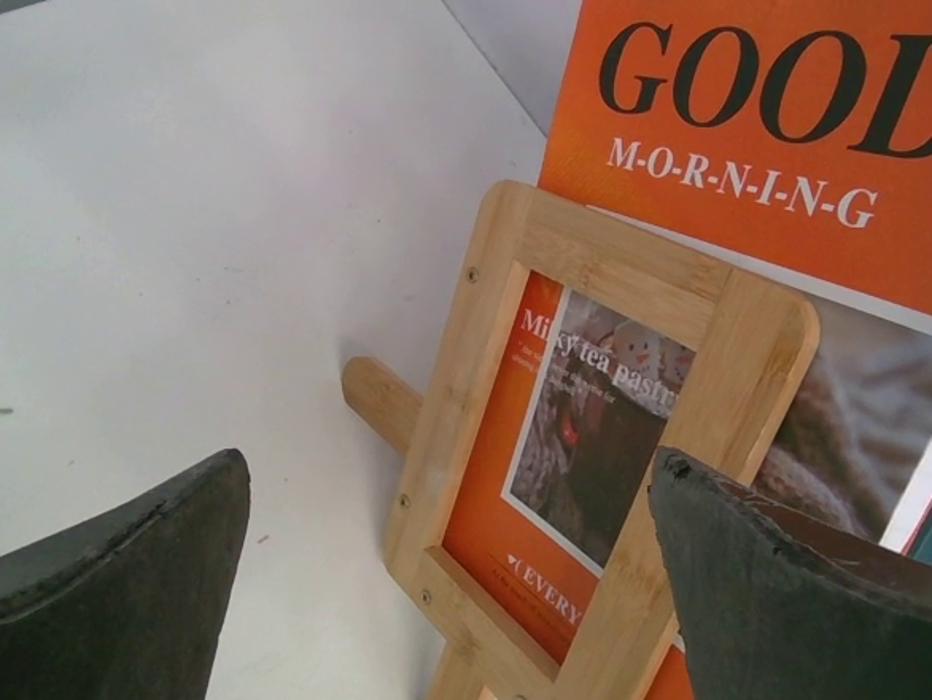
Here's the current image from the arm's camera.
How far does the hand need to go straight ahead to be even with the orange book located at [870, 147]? 8.6 centimetres.
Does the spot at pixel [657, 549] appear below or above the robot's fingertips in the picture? In the picture, the spot at pixel [657, 549] is below the robot's fingertips.
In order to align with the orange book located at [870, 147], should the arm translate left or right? That's right.
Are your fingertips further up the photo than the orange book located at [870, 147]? No.
